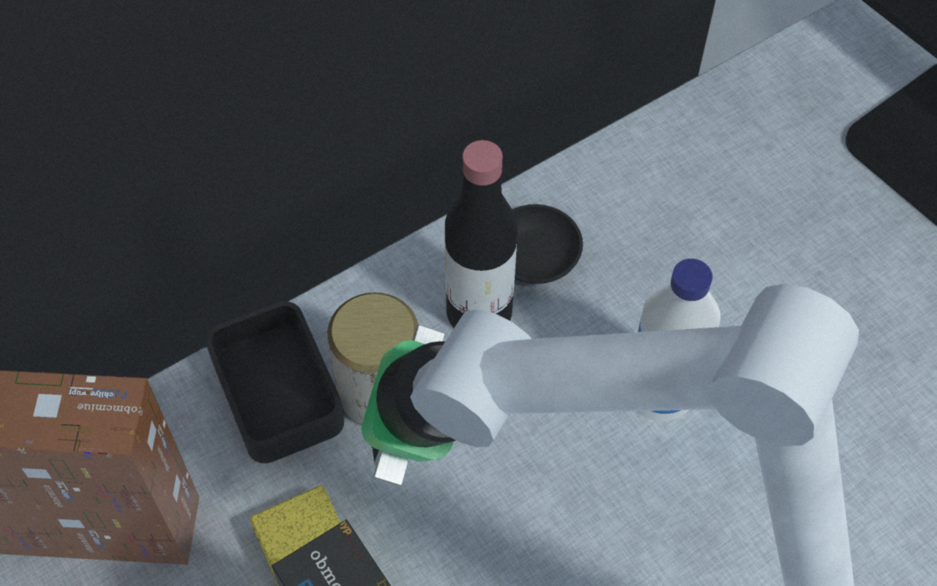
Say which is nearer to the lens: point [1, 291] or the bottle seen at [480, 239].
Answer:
bottle seen at [480, 239]
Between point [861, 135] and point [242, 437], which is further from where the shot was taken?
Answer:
point [861, 135]
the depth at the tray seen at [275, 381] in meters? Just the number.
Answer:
1.159
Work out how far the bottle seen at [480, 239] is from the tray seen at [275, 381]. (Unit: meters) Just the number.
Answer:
0.239
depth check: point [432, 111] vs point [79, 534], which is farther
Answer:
point [432, 111]
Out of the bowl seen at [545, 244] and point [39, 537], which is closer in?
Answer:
point [39, 537]
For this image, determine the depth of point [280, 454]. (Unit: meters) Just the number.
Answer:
1.118
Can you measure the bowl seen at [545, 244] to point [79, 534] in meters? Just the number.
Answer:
0.486
